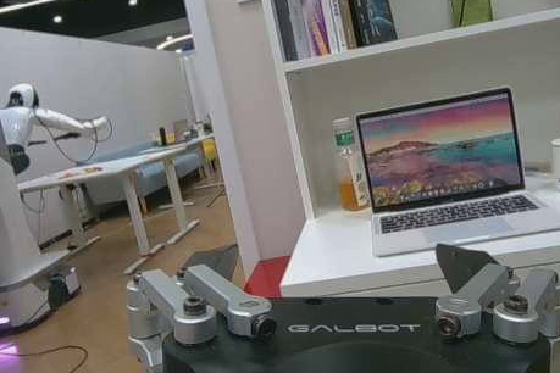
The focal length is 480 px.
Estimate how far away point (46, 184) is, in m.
3.41
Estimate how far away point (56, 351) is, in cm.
232.3
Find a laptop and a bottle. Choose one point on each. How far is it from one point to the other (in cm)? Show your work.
Laptop: at (441, 157), depth ≈ 91.3 cm
Bottle: at (351, 178), depth ≈ 102.0 cm
Difference across the image ≈ 16.8 cm
Depth difference = 102.0 − 91.3 = 10.7 cm
Distance = √(difference across the image² + depth difference²) = √(16.8² + 10.7²) = 19.9 cm
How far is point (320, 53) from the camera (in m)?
1.04
